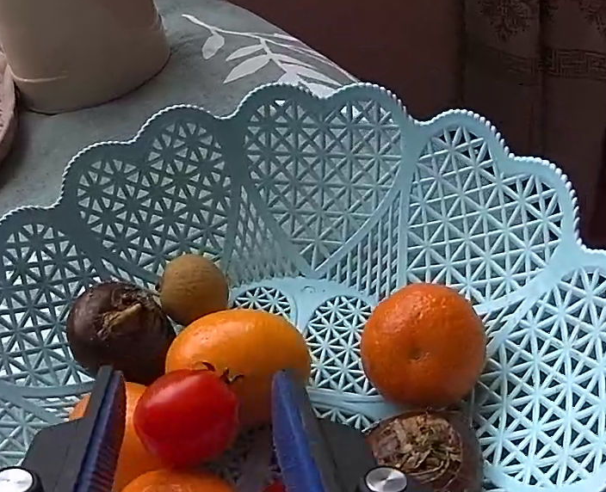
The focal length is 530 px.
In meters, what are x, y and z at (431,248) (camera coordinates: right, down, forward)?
(0.050, 0.001, 0.200)

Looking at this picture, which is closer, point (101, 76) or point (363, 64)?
point (101, 76)

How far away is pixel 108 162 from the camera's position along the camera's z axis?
0.204m

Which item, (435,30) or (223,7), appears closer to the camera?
(223,7)

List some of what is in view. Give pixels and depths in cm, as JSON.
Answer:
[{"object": "tomato", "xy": [185, 416], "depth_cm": 12.6}]

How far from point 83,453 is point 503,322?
0.141 m

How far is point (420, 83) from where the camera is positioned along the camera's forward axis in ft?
2.926

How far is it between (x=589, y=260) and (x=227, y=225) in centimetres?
14.4

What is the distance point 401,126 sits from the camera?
0.666 ft

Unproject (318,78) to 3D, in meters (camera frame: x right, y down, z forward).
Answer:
(0.012, -0.104, 0.320)

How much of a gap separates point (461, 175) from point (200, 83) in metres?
0.204

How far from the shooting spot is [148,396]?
0.420ft

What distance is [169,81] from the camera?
35.0 centimetres

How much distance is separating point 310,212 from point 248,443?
9.8 cm

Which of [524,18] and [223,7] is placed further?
[524,18]

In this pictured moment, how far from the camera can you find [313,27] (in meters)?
0.724

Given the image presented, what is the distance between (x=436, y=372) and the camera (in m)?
0.150

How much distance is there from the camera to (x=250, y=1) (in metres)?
0.653
